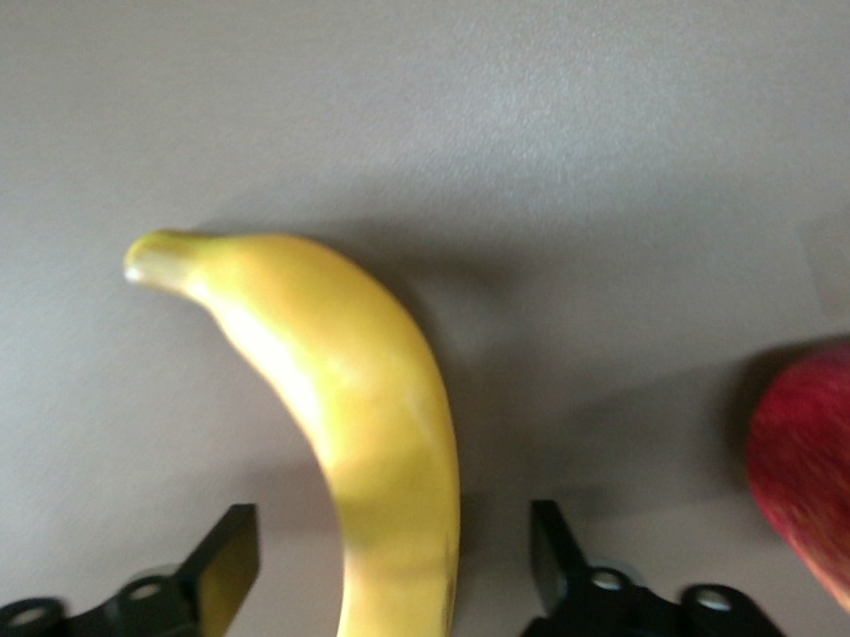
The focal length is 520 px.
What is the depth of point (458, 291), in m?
0.149
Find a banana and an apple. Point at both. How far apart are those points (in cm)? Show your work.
Banana: pixel (360, 398), depth ≈ 12.7 cm
Apple: pixel (802, 478), depth ≈ 12.0 cm
Offset across the image ≈ 10.6 cm
Depth offset = 12.7 - 12.0 = 0.7 cm
Total distance = √(offset across the image² + depth offset²) = √(10.6² + 0.7²) = 10.6 cm
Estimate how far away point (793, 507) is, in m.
0.123
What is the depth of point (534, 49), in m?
0.132
